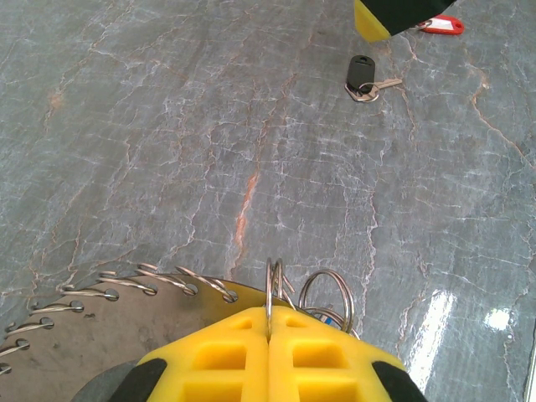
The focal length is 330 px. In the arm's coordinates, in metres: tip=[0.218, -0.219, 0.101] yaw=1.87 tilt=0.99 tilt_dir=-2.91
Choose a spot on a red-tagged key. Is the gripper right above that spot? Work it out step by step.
Red-tagged key: at (441, 24)
Spot straight below the gripper: (254, 356)
Gap right in the image ~ 0.183 m
Gap up in the image ~ 0.301 m
Image right, in the arm's axes = (cos(yaw), sin(yaw)) = (cos(1.87), sin(1.87)) = (-0.295, 0.956)
Image up, in the arm's axes = (-sin(yaw), cos(yaw)) = (-0.956, -0.295)
Move = gap right * image right + gap up * image up = 0.183 * (-0.295, 0.956) + 0.301 * (-0.956, -0.295) = (-0.342, 0.086) m
Goal = tip + move = (0.218, -0.219) + (-0.342, 0.086) = (-0.124, -0.133) m
Length of the move = sqrt((-0.342)**2 + 0.086**2) = 0.353 m
Lined up (within 0.02 m)? 0.353 >= 0.02, so no
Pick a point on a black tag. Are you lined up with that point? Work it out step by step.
Black tag: at (362, 69)
Spot straight below the gripper: (254, 356)
Gap right in the image ~ 0.089 m
Gap up in the image ~ 0.223 m
Image right, in the arm's axes = (cos(yaw), sin(yaw)) = (cos(1.87), sin(1.87)) = (-0.295, 0.956)
Image up, in the arm's axes = (-sin(yaw), cos(yaw)) = (-0.956, -0.295)
Move = gap right * image right + gap up * image up = 0.089 * (-0.295, 0.956) + 0.223 * (-0.956, -0.295) = (-0.239, 0.019) m
Goal = tip + move = (0.218, -0.219) + (-0.239, 0.019) = (-0.021, -0.200) m
Length of the move = sqrt((-0.239)**2 + 0.019**2) = 0.240 m
Lined up (within 0.02 m)? 0.240 >= 0.02, so no
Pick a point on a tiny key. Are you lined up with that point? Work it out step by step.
Tiny key: at (373, 95)
Spot straight below the gripper: (254, 356)
Gap right in the image ~ 0.097 m
Gap up in the image ~ 0.198 m
Image right, in the arm's axes = (cos(yaw), sin(yaw)) = (cos(1.87), sin(1.87)) = (-0.295, 0.956)
Image up, in the arm's axes = (-sin(yaw), cos(yaw)) = (-0.956, -0.295)
Move = gap right * image right + gap up * image up = 0.097 * (-0.295, 0.956) + 0.198 * (-0.956, -0.295) = (-0.218, 0.034) m
Goal = tip + move = (0.218, -0.219) + (-0.218, 0.034) = (0.000, -0.185) m
Length of the move = sqrt((-0.218)**2 + 0.034**2) = 0.221 m
Lined up (within 0.02 m)? 0.221 >= 0.02, so no
